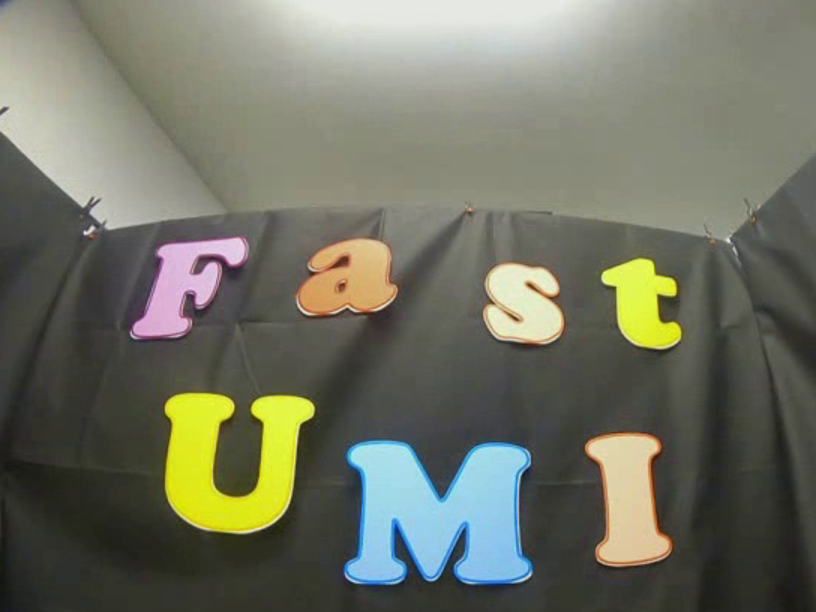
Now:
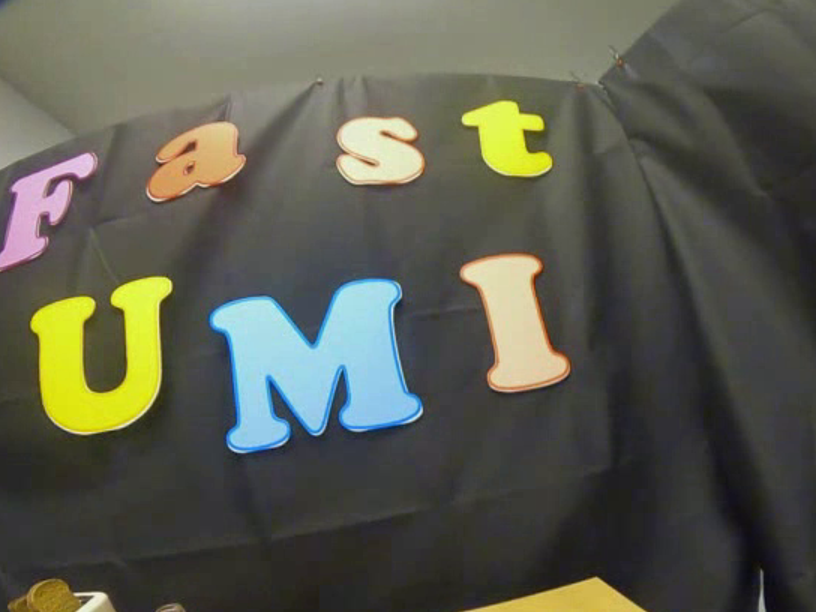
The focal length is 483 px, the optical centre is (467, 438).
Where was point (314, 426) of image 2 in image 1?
[429, 572]
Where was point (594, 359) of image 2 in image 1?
[694, 540]
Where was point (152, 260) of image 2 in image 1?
[296, 377]
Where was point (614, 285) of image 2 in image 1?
[724, 466]
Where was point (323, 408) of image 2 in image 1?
[441, 558]
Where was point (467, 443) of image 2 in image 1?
[567, 606]
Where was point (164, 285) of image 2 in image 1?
[306, 409]
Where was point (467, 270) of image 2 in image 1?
[592, 445]
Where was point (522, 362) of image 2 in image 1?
[630, 539]
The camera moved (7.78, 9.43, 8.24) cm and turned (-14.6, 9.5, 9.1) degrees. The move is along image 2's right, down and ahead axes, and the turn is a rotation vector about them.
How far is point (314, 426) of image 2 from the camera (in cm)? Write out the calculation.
In image 1: (429, 572)
Lens distortion: too large to triangulate
Depth ≈ 77.6 cm
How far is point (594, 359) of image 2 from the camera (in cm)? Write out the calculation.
In image 1: (694, 540)
Lens distortion: too large to triangulate
Depth ≈ 86.7 cm
